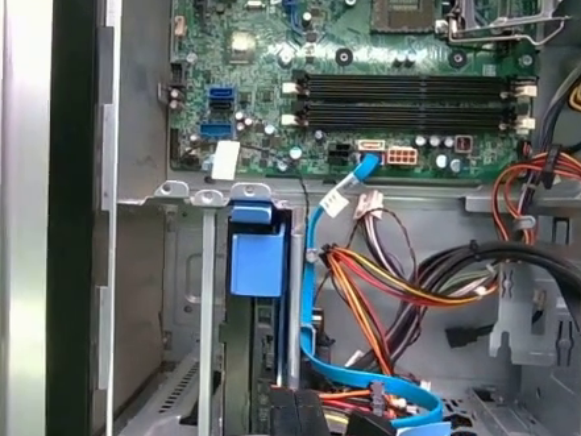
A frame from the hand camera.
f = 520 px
How long would a straight line from the surface at column 129, row 207 to the surface at column 132, row 383 be?
1. 7.6 centimeters 2. 12.2 centimeters
2
how much behind the surface at column 129, row 207 is the surface at column 132, row 383
1. 3.6 centimeters 2. 6.7 centimeters
2
Please report how much more distance separates the camera from the surface at column 13, row 65 than from the surface at column 132, row 75.
1. 4.9 centimeters 2. 8.6 centimeters 3. 15.2 centimeters 4. 2.8 centimeters
2
